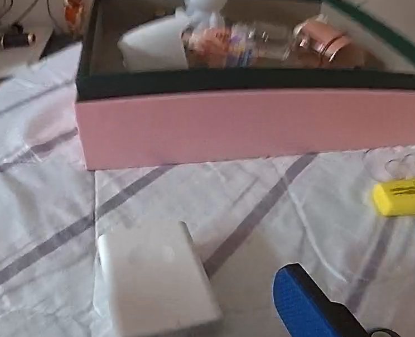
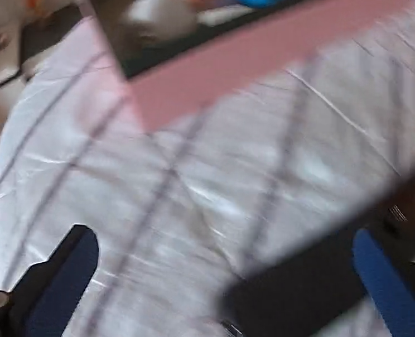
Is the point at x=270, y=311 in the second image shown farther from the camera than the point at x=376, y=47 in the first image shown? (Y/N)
N

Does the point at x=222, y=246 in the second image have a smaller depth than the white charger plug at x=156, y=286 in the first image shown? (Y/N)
N

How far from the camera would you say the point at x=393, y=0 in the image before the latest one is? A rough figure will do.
134 cm

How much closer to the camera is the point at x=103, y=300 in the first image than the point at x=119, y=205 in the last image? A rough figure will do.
7 cm

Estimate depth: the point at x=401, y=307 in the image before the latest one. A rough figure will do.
14 cm

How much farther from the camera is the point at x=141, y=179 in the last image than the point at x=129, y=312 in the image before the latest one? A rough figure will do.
10 cm

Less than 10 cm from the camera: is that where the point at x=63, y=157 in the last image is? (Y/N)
N

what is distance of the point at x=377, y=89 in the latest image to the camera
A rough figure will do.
22 cm

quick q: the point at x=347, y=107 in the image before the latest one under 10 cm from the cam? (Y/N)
N

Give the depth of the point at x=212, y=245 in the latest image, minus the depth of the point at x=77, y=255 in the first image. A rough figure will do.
3 cm

